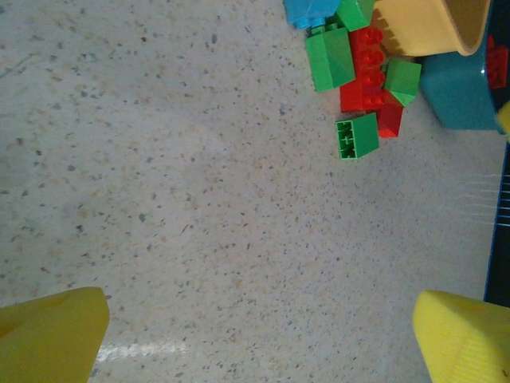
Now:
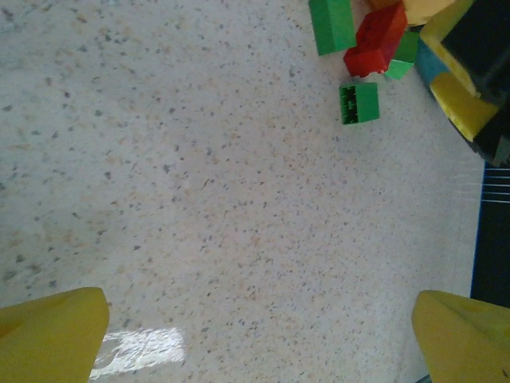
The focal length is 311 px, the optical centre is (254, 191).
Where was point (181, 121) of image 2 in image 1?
[159, 169]
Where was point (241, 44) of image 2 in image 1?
[227, 87]
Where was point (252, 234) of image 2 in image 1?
[233, 276]
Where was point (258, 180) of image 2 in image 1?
[242, 222]
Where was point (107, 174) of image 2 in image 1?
[79, 227]
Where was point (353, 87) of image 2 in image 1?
[349, 123]
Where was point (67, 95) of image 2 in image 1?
[39, 153]
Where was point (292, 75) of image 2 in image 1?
[282, 113]
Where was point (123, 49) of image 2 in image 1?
[99, 103]
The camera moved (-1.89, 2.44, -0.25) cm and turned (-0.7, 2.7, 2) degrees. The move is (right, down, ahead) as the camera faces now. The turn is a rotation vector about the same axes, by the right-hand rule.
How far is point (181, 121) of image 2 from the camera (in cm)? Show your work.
Same point in image 1: (159, 169)
Lens distortion: small
With the camera's turn undone = (159, 169) rotated by (0.7, -2.7, -2) degrees = (142, 168)
Parallax in y = 168 − 121 = 47 px
Pixels from centre = 168 − 191 = -23 px
Depth = (focal length × move down − pixels from centre × move ahead) ÷ parallax = (311 × 2.44 − (-23) × (-0.25)) ÷ 47 = (758.84 − 5.75) ÷ 47 = 753.09 ÷ 47 = 16.0 cm
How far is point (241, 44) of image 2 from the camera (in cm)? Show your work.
Same point in image 1: (227, 87)
Lens distortion: small
With the camera's turn undone = (227, 87) rotated by (0.7, -2.7, -2) degrees = (208, 83)
Parallax in y = 83 − 44 = 39 px
Pixels from centre = 83 − 191 = -108 px
Depth = (focal length × move down − pixels from centre × move ahead) ÷ parallax = (311 × 2.44 − (-108) × (-0.25)) ÷ 39 = (758.84 − 27) ÷ 39 = 731.84 ÷ 39 = 18.8 cm
